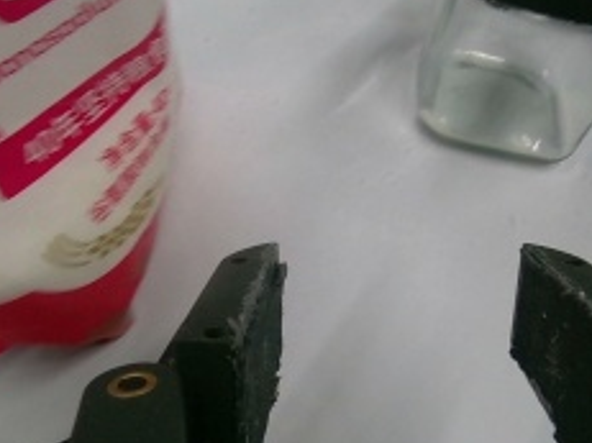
<question>which of the spot at pixel (x=70, y=126) and the spot at pixel (x=78, y=352) does the camera see from farther away
1) the spot at pixel (x=70, y=126)
2) the spot at pixel (x=78, y=352)</question>
<answer>2</answer>
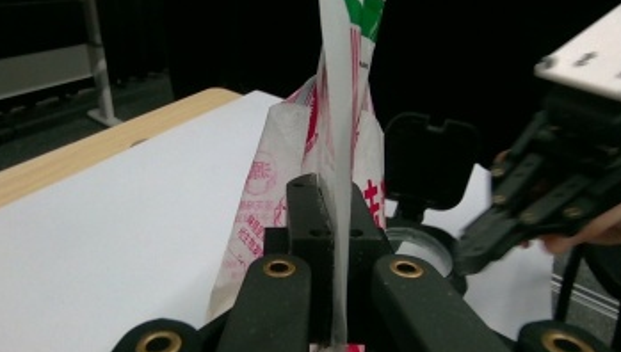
<question>which of the spot at pixel (x=459, y=200) and the spot at pixel (x=232, y=98) does the camera see from farther away
1) the spot at pixel (x=459, y=200)
2) the spot at pixel (x=232, y=98)</question>
<answer>2</answer>
